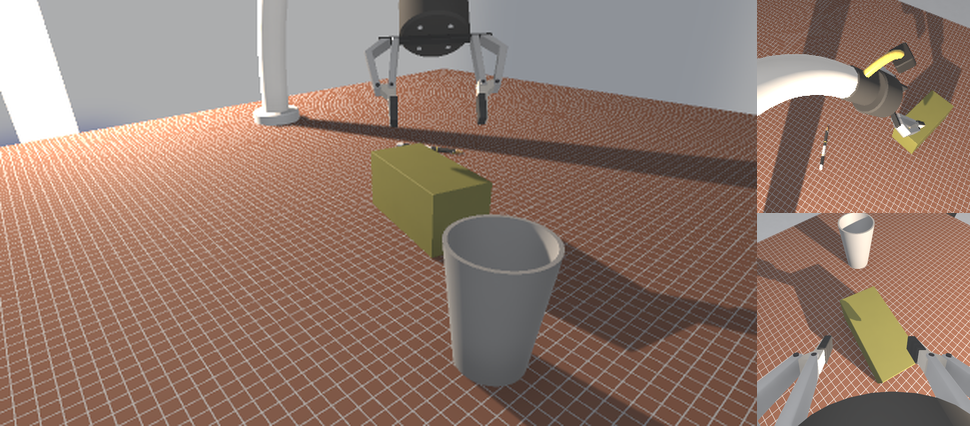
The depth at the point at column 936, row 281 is 13 in.
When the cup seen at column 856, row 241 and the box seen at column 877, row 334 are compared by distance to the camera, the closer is the box.
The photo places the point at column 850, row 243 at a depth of 11 in.
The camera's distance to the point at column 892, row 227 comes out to 16 in.
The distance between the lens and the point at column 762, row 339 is 11 in.
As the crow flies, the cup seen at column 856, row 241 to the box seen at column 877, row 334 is 7 in.
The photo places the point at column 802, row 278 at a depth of 13 in.
